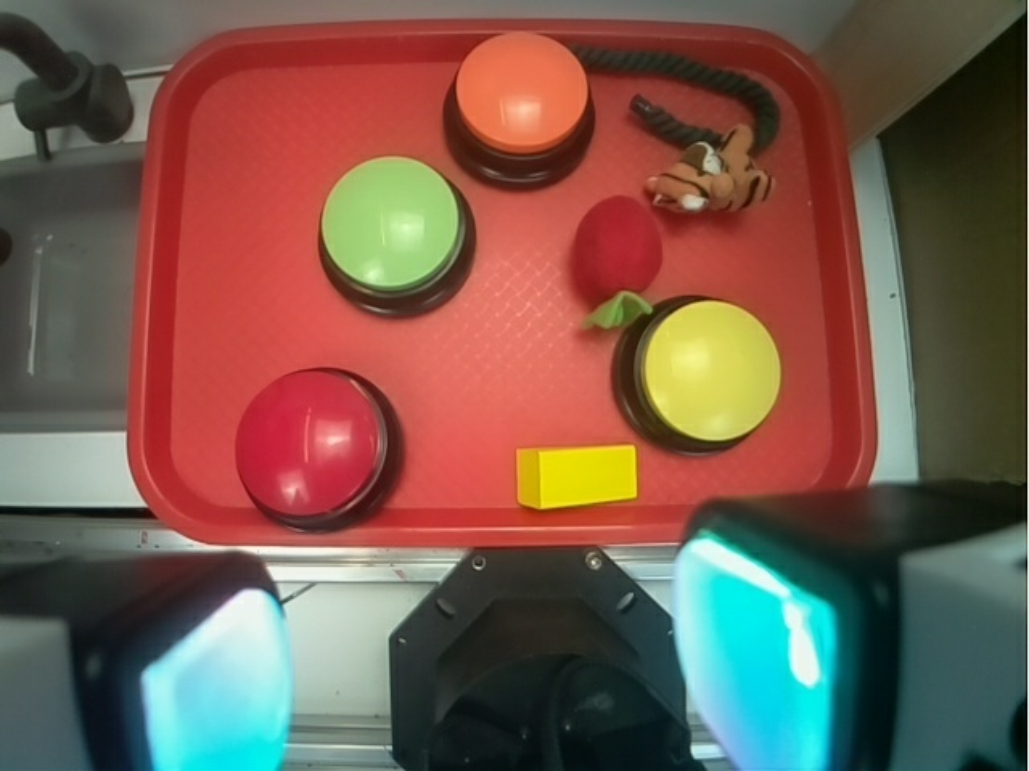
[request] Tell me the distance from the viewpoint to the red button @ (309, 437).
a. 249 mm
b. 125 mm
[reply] a.
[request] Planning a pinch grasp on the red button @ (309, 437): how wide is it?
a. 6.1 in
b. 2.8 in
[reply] b.
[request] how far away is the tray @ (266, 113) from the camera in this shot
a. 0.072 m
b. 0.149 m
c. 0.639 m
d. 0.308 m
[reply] d.
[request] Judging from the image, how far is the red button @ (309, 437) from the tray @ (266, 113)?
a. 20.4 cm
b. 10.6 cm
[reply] a.
